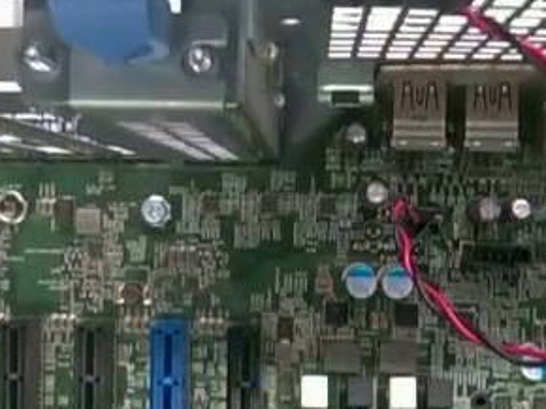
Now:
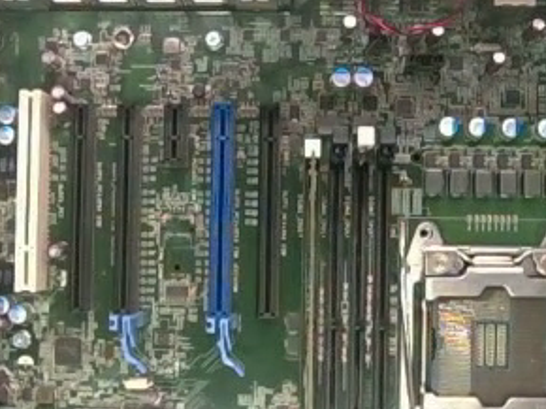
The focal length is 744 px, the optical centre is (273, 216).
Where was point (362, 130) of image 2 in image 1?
[396, 385]
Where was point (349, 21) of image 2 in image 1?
[374, 192]
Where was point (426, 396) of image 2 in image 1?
out of view
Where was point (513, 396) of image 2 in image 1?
out of view
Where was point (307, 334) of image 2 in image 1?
out of view
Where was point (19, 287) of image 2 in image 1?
out of view
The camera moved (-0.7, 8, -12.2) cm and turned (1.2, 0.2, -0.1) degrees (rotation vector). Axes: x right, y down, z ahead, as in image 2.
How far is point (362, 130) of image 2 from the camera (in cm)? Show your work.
Match in image 1: (396, 385)
Lens distortion: small
With the camera's turn undone = (396, 385) rotated by (-1.2, -0.2, 0.1) degrees = (394, 402)
Disparity in y = 402 - 130 = 272 px
Pixels from centre = 402 - 216 = 186 px
Depth = (focal length × move down - pixels from centre × move ahead) / disparity = (744 × 8 - 186 × (-12.2)) / 272 = (5952 - (-2269.2)) / 272 = 8221.2 / 272 = 30.2 cm
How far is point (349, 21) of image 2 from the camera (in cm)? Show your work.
Match in image 1: (374, 192)
Lens distortion: small
With the camera's turn undone = (374, 192) rotated by (-1.2, -0.2, 0.1) degrees = (371, 208)
Disparity in y = 208 - 21 = 187 px
Pixels from centre = 208 - 216 = -8 px
Depth = (focal length × move down - pixels from centre × move ahead) / disparity = (744 × 8 - (-8) × (-12.2)) / 187 = (5952 - 97.6) / 187 = 5854.4 / 187 = 31.3 cm
